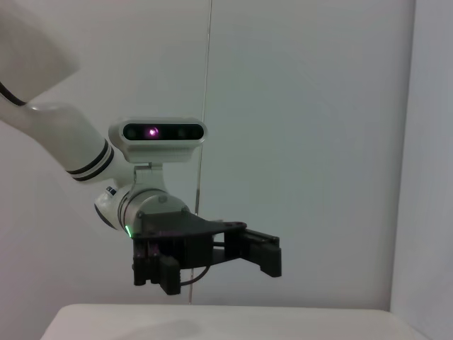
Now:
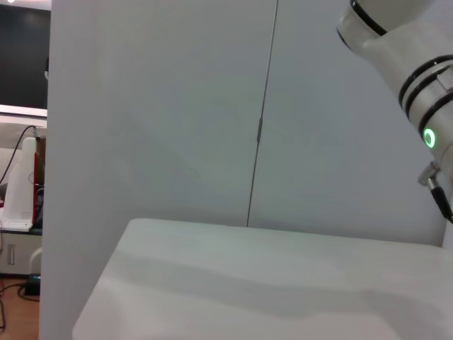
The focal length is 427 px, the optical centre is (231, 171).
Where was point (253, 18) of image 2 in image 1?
[183, 97]
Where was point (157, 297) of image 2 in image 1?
out of view
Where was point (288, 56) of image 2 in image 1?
[221, 131]
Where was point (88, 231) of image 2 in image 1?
[17, 325]
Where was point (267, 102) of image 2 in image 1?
[204, 177]
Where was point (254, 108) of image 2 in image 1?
[190, 184]
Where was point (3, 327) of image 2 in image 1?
out of view
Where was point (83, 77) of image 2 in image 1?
[8, 164]
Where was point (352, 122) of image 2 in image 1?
[290, 192]
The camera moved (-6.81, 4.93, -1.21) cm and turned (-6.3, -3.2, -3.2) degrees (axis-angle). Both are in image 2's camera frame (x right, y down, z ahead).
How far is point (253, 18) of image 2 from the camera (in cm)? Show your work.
Same point in image 1: (183, 97)
Lens distortion: small
Corrected for the turn = (183, 97) rotated by (6.3, 3.2, 3.2) degrees = (212, 46)
Shift in x = 212 - 253 = -41 px
Pixels from centre = 212 - 231 = -19 px
Depth = (focal length · move right - pixels from centre · move ahead) / shift = (427 · (-6.81) - (-19) · (-1.21)) / (-41) = (-2907.87 - 22.99) / (-41) = -2930.86 / (-41) = 71.5 cm
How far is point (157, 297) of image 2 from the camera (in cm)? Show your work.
Same point in image 1: out of view, so can't triangulate
Depth by eye ≈ 45.9 cm
